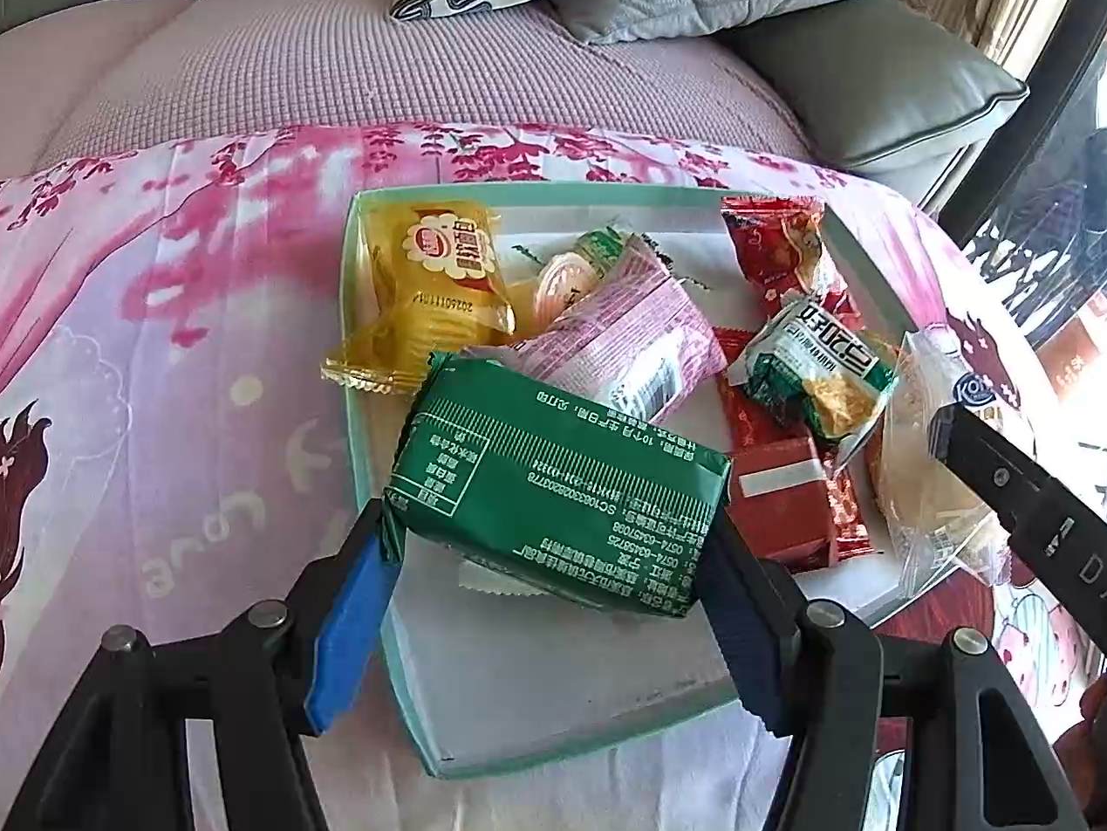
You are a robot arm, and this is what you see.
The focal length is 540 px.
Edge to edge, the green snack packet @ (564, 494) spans 4.0 cm.
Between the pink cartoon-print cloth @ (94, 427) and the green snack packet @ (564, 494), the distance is 19.7 cm.
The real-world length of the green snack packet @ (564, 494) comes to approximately 6.5 cm.
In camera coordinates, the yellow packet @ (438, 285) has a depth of 17.1 cm.
